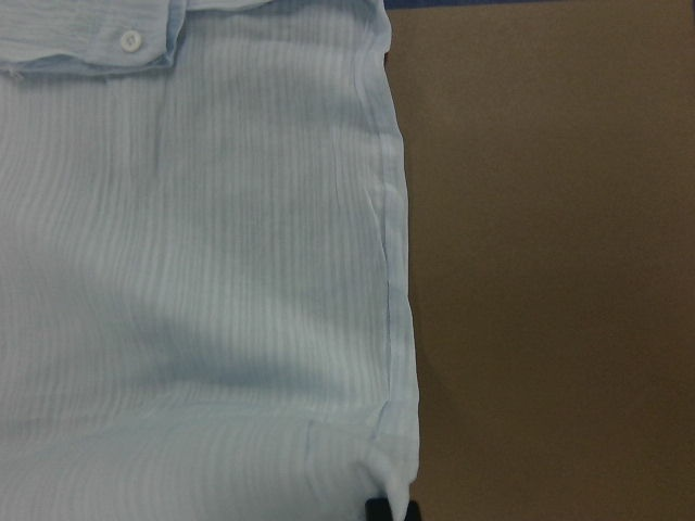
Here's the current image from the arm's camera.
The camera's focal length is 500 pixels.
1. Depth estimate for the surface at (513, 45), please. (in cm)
28.5cm
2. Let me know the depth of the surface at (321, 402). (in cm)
26.3cm
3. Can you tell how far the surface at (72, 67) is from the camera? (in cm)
29.7cm
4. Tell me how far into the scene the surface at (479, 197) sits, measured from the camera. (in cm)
27.7cm
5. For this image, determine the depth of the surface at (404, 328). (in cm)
26.7cm
